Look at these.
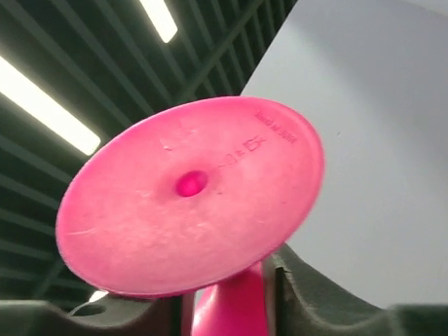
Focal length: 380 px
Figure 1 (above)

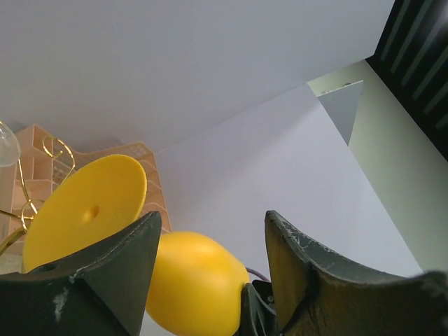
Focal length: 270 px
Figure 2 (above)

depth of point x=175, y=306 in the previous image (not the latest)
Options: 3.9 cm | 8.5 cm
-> 8.5 cm
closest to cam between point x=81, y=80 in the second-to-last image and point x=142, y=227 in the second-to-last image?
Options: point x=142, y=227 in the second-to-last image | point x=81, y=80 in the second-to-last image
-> point x=142, y=227 in the second-to-last image
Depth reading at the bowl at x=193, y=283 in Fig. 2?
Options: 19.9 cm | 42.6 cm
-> 19.9 cm
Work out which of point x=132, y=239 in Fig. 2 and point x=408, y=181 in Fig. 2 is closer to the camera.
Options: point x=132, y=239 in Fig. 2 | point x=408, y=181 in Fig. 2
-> point x=132, y=239 in Fig. 2
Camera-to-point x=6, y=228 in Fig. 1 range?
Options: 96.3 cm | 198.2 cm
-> 198.2 cm
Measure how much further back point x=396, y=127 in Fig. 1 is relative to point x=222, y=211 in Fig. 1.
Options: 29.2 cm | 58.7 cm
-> 58.7 cm
